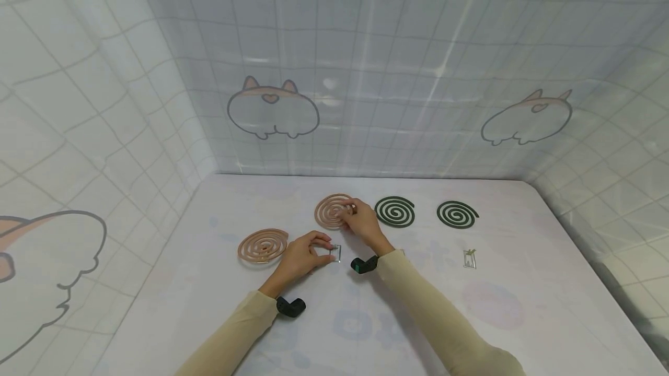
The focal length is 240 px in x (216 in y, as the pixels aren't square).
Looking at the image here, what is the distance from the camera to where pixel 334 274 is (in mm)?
537

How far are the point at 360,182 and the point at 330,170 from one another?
9.9cm

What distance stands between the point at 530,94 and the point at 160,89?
2.527 ft

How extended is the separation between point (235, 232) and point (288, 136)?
0.976ft

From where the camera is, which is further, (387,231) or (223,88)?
(387,231)

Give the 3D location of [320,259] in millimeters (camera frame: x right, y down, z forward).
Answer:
(-51, 173, 531)

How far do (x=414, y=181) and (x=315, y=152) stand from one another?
32.0cm

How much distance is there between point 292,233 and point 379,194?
10.61 inches

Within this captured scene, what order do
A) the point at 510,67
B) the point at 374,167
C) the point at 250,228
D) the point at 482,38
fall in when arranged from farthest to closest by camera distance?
the point at 374,167, the point at 250,228, the point at 510,67, the point at 482,38

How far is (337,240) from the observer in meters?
0.600

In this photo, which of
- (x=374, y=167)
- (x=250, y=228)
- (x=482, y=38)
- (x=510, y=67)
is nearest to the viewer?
(x=482, y=38)

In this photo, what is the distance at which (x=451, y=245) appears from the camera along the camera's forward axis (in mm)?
597

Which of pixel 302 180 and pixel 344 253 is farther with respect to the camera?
pixel 302 180

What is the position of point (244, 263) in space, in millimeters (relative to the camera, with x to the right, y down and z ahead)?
(-224, 189, 547)

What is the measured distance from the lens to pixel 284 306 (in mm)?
456

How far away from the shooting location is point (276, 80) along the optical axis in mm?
492

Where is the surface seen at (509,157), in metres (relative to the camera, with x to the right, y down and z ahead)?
(0.474, -0.099, 0.694)

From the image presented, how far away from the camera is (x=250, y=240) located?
569 mm

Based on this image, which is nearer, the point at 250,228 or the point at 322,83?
the point at 322,83

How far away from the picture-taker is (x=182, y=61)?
0.473 meters

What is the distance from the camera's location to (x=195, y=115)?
0.571 m

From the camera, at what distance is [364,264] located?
50.1 cm

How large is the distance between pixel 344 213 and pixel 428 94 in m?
0.351
